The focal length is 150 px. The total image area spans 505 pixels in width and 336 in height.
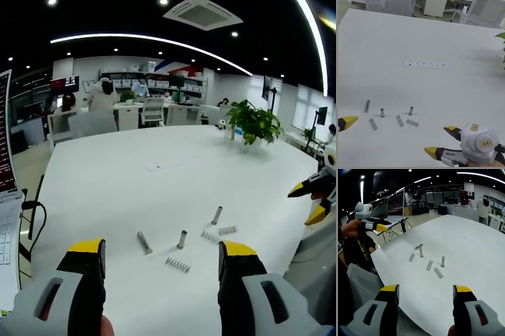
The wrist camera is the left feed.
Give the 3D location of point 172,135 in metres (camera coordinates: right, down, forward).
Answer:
(0.032, -0.229, 1.025)

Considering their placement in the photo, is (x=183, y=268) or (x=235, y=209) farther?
(x=235, y=209)

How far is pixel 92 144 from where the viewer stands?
80.3cm

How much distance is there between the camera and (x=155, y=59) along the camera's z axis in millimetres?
4813

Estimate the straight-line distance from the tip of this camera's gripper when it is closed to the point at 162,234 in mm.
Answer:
235

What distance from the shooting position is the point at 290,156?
97.7 centimetres

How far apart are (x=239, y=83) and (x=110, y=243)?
7219 mm

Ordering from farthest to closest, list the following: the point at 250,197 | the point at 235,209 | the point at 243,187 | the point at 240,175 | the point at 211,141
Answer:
the point at 211,141 > the point at 240,175 > the point at 243,187 > the point at 250,197 > the point at 235,209

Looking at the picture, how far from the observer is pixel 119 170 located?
567 mm

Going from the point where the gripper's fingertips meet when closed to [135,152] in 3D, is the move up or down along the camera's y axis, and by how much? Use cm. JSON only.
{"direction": "up", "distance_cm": 13.9}

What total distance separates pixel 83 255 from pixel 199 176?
53.2 cm

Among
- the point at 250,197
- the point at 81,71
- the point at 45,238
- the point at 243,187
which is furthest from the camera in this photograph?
the point at 81,71

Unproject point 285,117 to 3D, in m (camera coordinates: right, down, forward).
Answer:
(4.157, -1.830, 3.810)

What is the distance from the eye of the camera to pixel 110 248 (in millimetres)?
277

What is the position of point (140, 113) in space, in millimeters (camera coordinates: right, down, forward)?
(-573, -1153, 2913)

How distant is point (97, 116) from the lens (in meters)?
1.128

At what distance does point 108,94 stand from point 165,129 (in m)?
1.633

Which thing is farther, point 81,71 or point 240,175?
point 81,71

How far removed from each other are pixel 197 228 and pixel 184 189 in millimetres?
164

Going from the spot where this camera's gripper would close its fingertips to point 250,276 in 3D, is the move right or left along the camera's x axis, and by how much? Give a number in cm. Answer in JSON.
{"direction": "right", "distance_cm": 4.2}

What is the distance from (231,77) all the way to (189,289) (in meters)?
7.569

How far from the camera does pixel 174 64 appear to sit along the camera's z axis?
5.175 metres

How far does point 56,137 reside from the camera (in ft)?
5.116

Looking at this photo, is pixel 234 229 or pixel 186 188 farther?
pixel 186 188

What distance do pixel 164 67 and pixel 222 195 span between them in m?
6.318

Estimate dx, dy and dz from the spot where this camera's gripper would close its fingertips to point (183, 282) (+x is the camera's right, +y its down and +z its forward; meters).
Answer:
(0.029, 0.157, 0.110)

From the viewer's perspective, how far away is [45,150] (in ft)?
9.067
